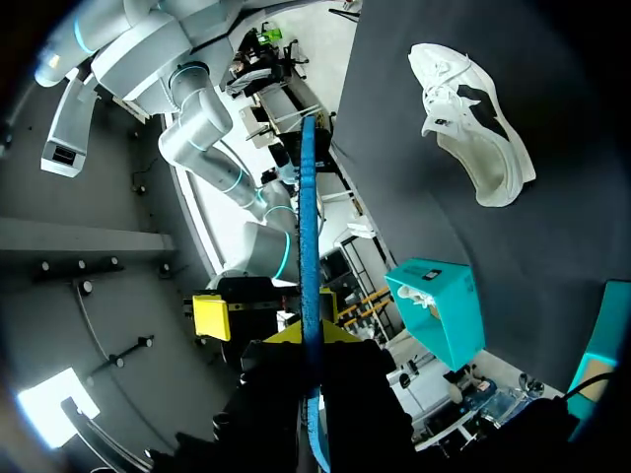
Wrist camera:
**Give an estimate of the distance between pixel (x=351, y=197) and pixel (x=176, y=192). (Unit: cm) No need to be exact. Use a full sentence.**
Measured in 3D, the distance from pixel (x=351, y=197) to pixel (x=176, y=192) is 292 centimeters.

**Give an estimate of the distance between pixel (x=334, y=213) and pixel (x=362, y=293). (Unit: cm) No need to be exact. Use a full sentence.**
Measured in 3D, the distance from pixel (x=334, y=213) to pixel (x=362, y=293) is 130 centimeters.

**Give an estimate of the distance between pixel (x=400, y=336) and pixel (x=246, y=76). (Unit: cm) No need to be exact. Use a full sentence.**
Measured in 3D, the distance from pixel (x=400, y=336) to pixel (x=246, y=76) is 397 centimeters.

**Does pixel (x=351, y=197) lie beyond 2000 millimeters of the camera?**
yes

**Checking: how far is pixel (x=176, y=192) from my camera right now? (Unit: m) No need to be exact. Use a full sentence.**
The z-distance from the camera to pixel (x=176, y=192) is 2.87 meters.

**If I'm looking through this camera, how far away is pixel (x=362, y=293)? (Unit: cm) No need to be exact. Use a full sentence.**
The depth of pixel (x=362, y=293) is 281 centimeters.

